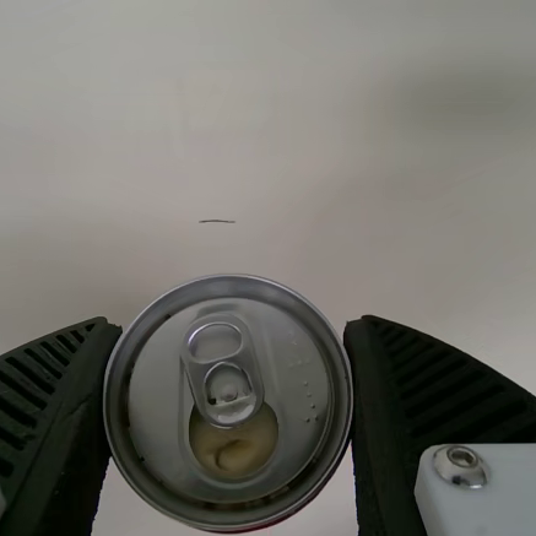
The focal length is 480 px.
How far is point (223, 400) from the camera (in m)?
0.104
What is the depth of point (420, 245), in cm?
33.0
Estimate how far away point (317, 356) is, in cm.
11.1
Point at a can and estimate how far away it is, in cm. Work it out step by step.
Location: (293, 367)
Opposite edges: (227, 275), (227, 532)
Size in pixels = 532 - 275 = 257 px
Real size: about 5.7 cm
Depth = focal length * real size / size in pixels = 480 * 5.7 / 257 = 10.6 cm
